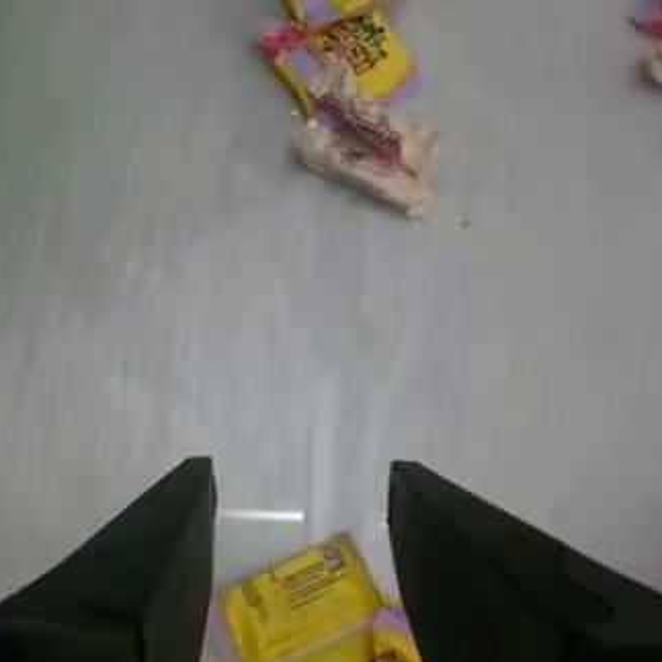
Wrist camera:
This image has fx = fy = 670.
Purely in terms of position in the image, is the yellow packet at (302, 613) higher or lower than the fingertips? lower
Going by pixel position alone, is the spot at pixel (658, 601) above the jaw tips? no
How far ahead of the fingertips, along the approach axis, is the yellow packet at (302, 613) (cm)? 15.3
